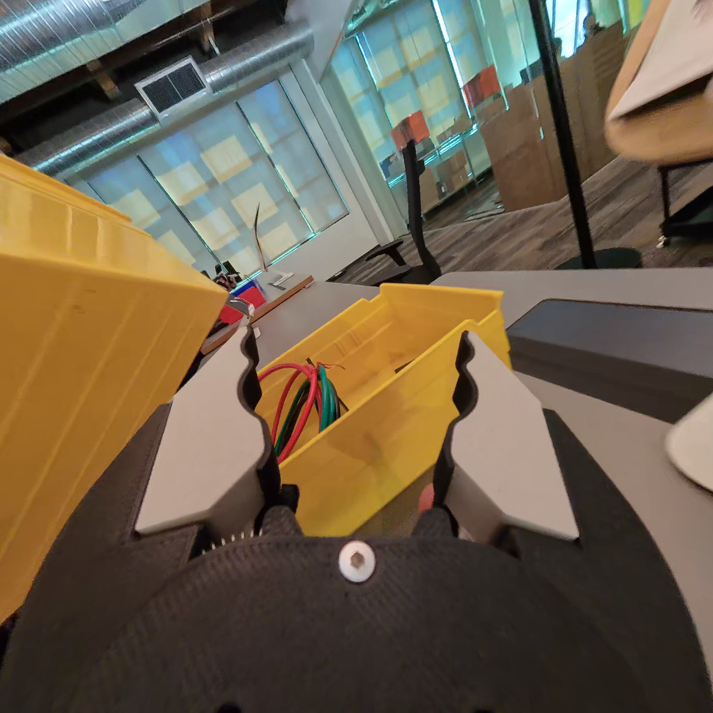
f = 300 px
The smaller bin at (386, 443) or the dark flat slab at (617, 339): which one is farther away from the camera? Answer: The dark flat slab.
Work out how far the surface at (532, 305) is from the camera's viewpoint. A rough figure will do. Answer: 37 cm.
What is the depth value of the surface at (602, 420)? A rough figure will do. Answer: 22 cm.
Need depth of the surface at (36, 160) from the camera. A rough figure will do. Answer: 305 cm.
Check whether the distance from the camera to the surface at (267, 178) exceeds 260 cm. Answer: Yes.
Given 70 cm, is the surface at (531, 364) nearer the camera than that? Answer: Yes.
